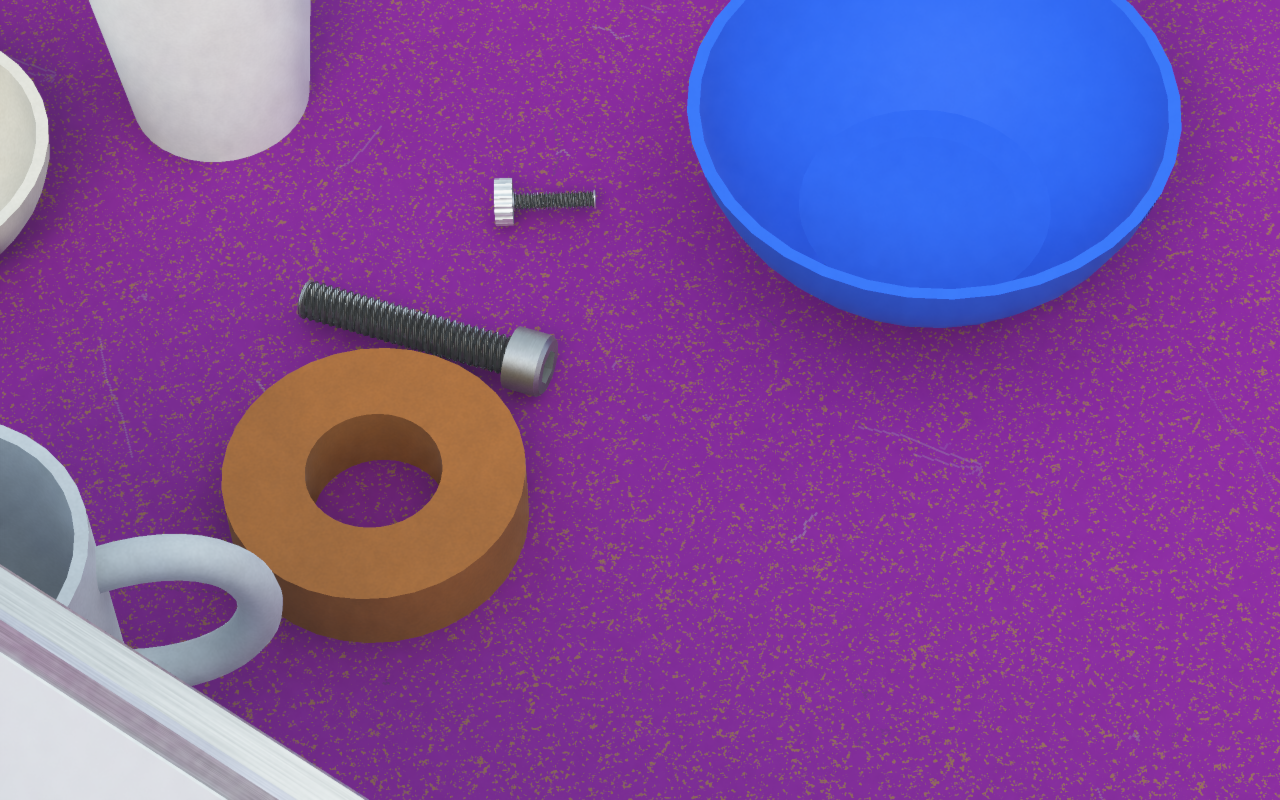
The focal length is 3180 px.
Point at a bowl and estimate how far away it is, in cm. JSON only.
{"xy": [934, 146], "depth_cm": 81.0}
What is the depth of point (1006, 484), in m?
0.75
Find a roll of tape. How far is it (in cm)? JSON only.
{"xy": [407, 555], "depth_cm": 72.2}
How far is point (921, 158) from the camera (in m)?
0.81
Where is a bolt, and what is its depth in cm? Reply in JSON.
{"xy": [437, 336], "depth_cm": 76.8}
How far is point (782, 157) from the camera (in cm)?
80.2
